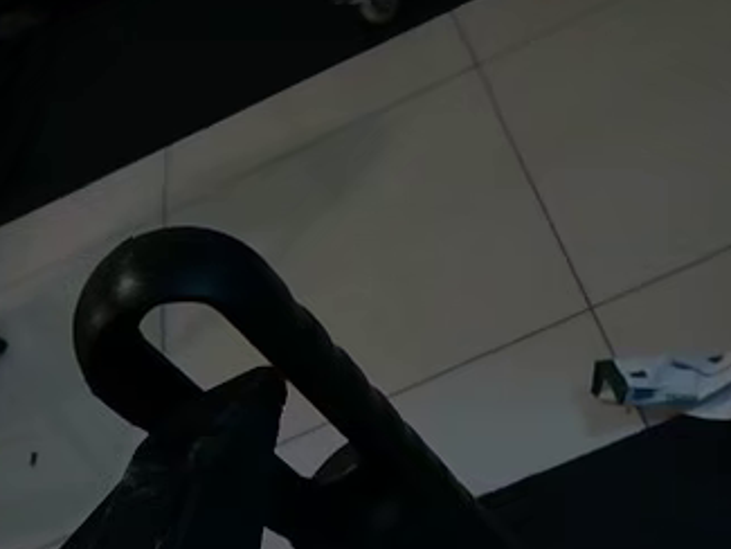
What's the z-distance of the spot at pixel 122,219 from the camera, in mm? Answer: 1566 millimetres.
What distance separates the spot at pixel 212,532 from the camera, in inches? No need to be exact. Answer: 3 inches.
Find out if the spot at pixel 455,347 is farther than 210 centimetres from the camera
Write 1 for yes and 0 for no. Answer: 0
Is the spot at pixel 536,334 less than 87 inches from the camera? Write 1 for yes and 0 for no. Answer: 1
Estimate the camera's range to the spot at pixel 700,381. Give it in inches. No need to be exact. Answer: 33 inches.
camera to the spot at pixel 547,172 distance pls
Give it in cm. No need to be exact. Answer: 116 centimetres.
